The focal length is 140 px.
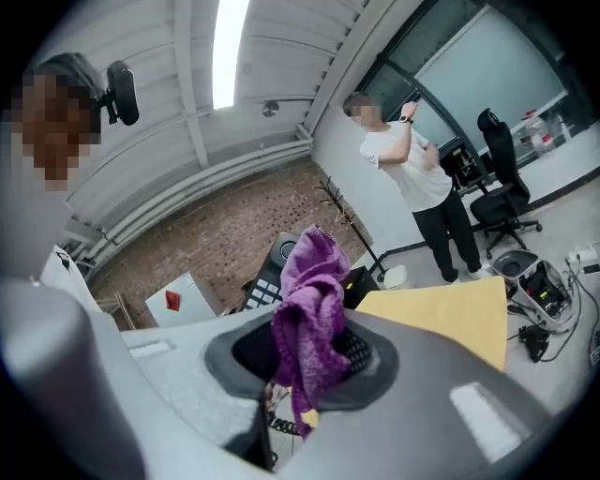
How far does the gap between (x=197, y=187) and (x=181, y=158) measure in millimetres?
459

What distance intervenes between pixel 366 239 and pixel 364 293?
1.40 m

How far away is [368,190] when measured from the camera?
2.18 meters

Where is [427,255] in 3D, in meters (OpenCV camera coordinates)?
(1.767, 0.258, 1.641)

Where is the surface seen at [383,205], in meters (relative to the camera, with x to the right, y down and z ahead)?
(1.310, -0.522, 2.104)

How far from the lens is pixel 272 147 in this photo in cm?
185.7

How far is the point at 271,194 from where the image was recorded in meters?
2.17

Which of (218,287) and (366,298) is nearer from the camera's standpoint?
(366,298)

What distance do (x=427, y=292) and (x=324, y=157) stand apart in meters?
2.73

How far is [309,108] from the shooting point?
6.309 ft

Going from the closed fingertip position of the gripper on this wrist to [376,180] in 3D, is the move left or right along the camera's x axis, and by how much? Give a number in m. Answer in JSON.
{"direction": "right", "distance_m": 1.143}

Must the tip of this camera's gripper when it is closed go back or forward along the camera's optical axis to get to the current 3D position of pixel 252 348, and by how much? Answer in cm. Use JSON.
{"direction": "back", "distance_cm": 4.1}

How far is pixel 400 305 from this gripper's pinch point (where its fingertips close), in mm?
598

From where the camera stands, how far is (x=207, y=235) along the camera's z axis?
1.69 meters

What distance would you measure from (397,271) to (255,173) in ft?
7.99

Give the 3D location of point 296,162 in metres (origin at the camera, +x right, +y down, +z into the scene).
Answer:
(-0.141, -1.460, 2.553)

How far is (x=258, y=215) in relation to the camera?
200.9 centimetres

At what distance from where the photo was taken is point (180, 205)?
5.227ft

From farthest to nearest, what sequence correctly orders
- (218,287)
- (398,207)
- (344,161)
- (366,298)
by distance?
(344,161) > (398,207) > (218,287) > (366,298)

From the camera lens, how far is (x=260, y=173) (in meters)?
2.22

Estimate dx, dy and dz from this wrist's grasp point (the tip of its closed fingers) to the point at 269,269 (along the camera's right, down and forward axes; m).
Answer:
(-0.028, -0.020, 0.033)

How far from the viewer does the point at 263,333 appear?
2.74 inches

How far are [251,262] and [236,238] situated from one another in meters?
0.39

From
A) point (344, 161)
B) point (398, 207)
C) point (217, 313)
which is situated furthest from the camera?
point (344, 161)

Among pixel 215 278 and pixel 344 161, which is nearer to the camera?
pixel 215 278

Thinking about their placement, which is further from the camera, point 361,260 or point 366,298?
point 361,260

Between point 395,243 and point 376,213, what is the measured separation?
2.118ft
